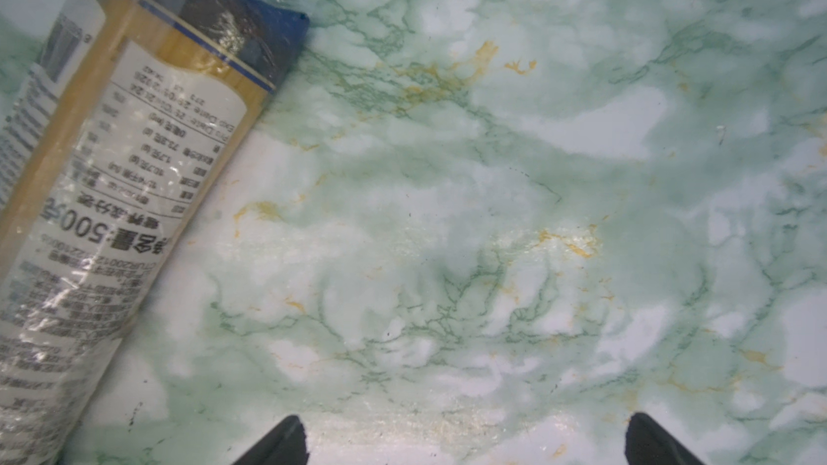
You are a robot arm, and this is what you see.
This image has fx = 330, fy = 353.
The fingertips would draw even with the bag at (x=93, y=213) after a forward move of 5 cm.
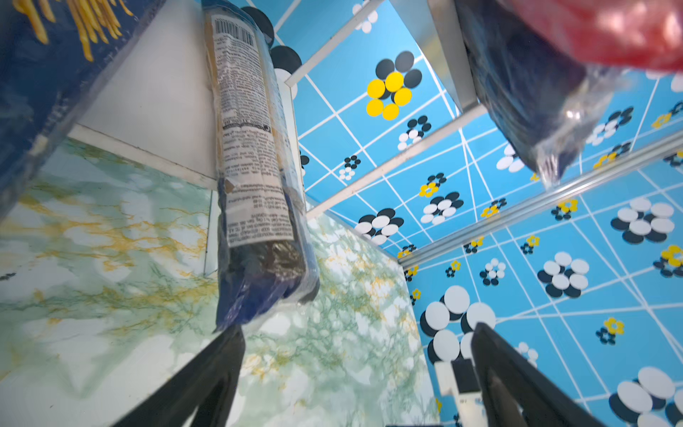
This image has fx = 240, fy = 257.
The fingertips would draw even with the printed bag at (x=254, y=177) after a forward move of 8 cm.
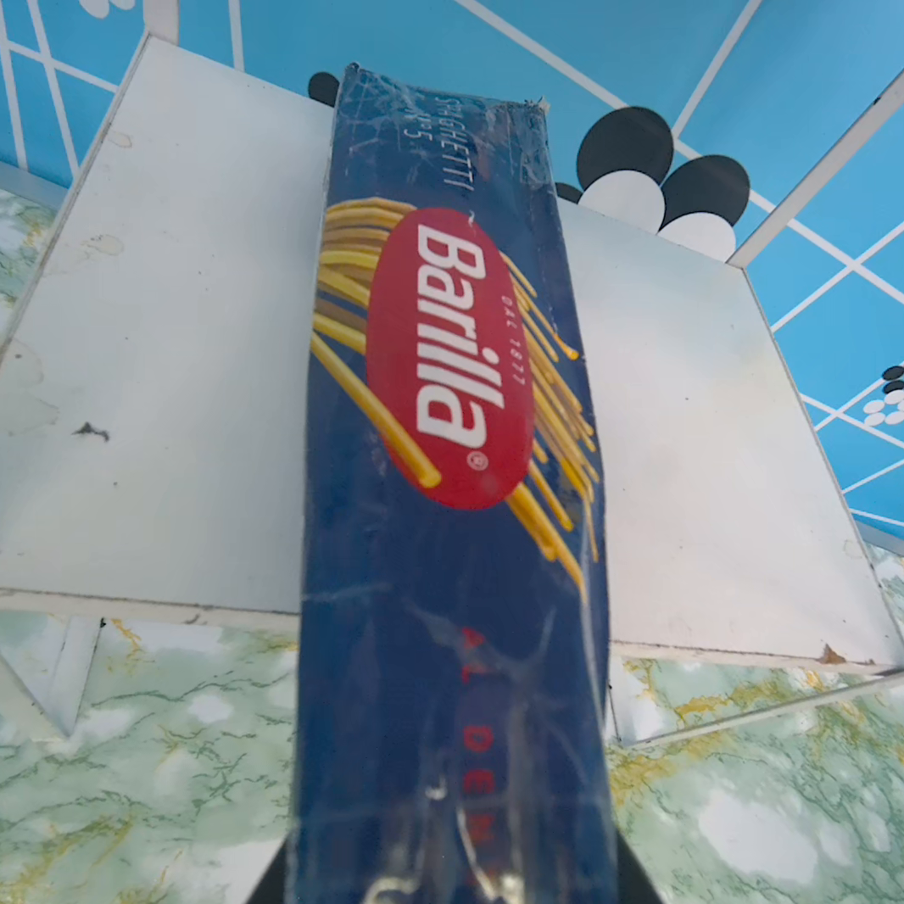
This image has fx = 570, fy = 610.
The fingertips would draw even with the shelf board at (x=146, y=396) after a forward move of 7 cm.
